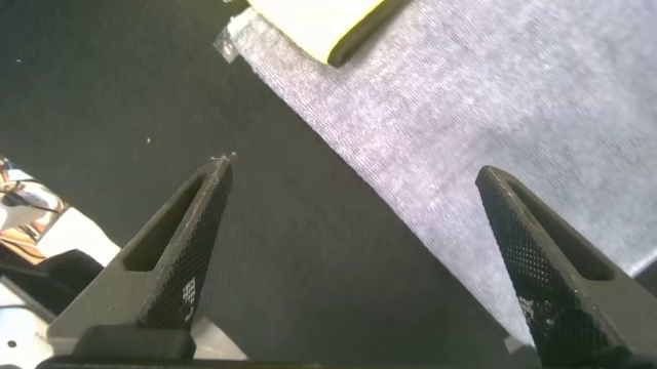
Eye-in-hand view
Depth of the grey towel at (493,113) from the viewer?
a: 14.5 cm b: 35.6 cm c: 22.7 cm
c
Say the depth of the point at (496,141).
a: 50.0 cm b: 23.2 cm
b
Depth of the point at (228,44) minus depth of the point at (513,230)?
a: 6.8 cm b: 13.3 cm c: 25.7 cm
b
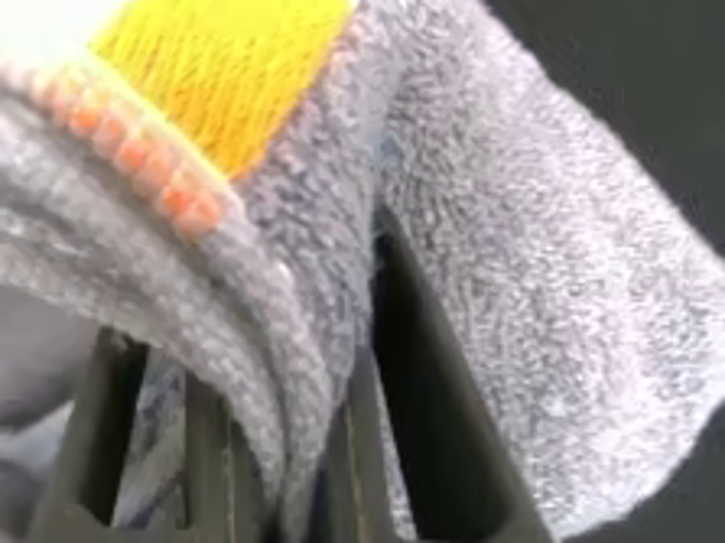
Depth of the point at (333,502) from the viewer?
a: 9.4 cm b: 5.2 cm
a
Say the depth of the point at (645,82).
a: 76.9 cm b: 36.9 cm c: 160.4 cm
b
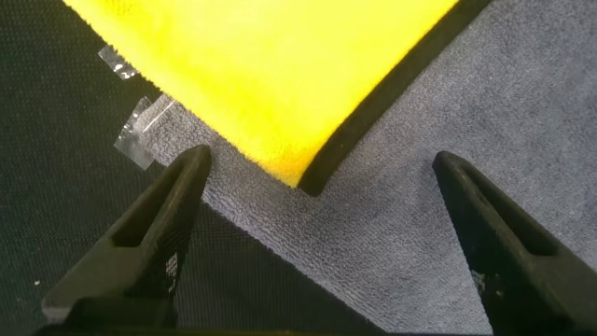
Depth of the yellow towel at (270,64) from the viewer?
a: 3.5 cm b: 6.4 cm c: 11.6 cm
c
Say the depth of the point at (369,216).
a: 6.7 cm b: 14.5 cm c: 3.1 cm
b
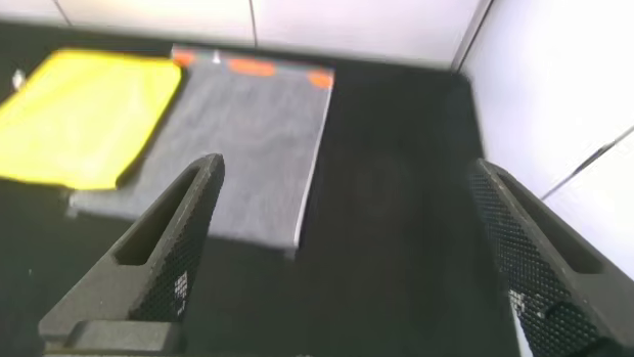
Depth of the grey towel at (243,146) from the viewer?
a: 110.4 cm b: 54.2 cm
b
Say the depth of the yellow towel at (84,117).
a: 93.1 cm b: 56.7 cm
b
